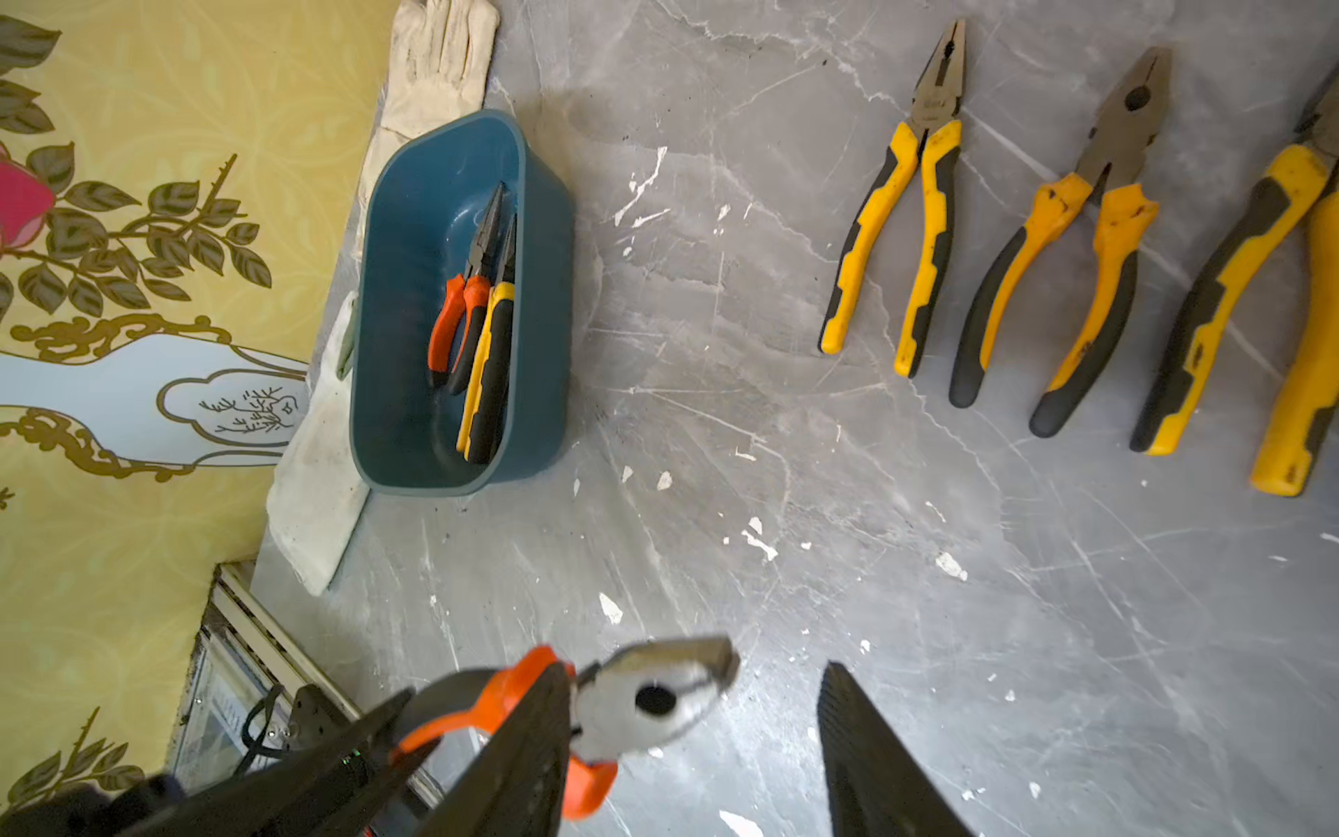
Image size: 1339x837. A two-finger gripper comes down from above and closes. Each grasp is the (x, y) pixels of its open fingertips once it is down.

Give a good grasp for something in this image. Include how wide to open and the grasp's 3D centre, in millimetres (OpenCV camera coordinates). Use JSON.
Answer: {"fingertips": [[989, 228], [1166, 267]], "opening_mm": 71, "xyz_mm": [184, -77, 222]}

